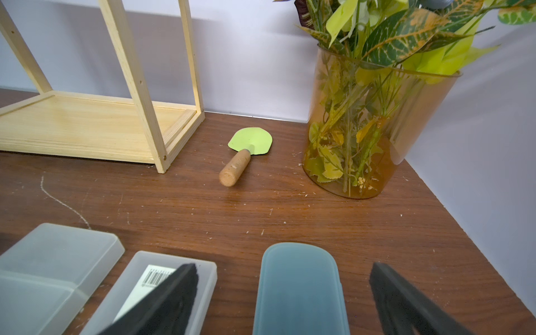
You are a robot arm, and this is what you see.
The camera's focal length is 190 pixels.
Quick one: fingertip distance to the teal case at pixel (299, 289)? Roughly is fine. 9 centimetres
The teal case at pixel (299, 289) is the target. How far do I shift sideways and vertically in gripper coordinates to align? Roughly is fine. right 2 centimetres, down 8 centimetres
